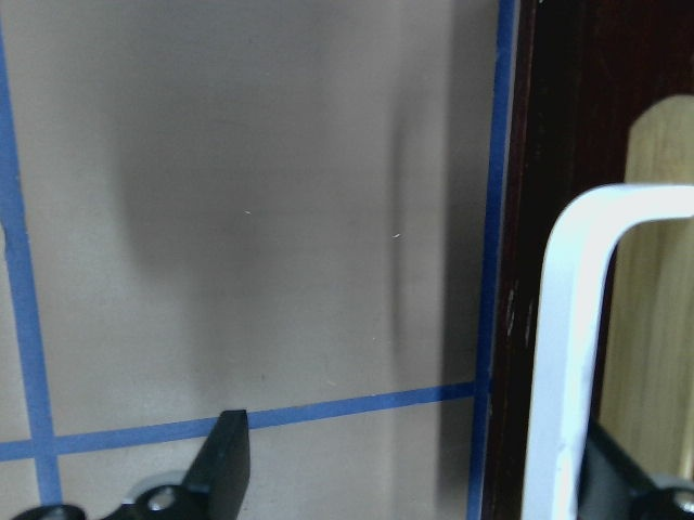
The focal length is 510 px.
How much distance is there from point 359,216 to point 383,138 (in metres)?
0.042

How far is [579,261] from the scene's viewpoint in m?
0.134

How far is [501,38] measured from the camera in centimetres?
26.9

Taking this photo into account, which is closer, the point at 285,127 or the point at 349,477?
the point at 285,127

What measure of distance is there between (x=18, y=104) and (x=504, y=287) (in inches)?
10.12

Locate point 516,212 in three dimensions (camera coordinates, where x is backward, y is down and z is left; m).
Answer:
(-0.278, -0.025, -0.088)

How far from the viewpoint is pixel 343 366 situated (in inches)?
11.28

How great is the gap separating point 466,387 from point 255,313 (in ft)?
0.455

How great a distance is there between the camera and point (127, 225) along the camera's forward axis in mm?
239

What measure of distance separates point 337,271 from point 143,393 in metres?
0.117

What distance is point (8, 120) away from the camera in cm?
21.5

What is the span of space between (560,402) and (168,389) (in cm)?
20.0

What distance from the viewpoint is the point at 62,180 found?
0.227 metres

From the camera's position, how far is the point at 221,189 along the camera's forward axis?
247 mm

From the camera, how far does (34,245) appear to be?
0.229m

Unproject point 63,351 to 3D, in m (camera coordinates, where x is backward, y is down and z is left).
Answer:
(-0.243, 0.044, 0.140)

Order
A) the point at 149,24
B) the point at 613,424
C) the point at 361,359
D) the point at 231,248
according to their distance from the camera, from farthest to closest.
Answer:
the point at 361,359 → the point at 231,248 → the point at 149,24 → the point at 613,424

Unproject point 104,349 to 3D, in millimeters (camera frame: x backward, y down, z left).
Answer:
(-248, 44, 123)

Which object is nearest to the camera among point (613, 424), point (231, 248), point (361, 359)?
point (613, 424)

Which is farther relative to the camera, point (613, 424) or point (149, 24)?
point (149, 24)

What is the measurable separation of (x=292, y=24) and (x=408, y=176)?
0.309 feet

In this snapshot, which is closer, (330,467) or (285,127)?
(285,127)

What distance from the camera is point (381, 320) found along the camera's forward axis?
0.287m
